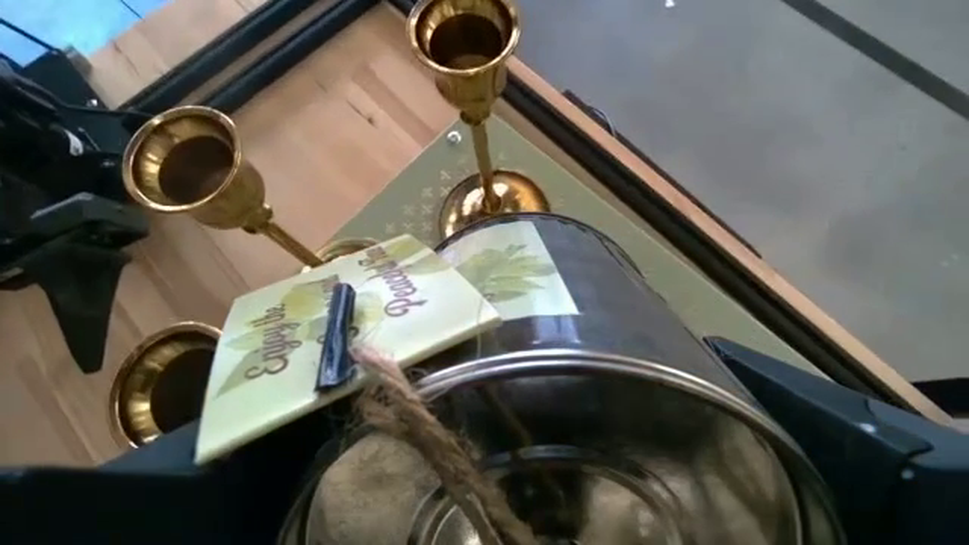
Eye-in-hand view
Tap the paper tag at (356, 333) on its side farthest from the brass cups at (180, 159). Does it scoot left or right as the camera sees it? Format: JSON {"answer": "left"}
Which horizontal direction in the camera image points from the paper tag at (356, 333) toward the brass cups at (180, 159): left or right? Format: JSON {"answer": "left"}
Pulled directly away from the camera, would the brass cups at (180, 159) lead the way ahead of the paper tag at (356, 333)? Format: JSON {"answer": "yes"}
